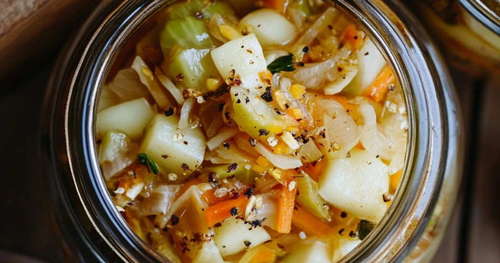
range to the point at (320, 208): 18.5cm
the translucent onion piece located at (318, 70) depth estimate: 18.5cm
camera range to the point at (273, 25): 18.9cm
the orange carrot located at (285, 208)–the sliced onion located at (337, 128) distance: 2.4cm
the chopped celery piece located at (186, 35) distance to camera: 18.4cm
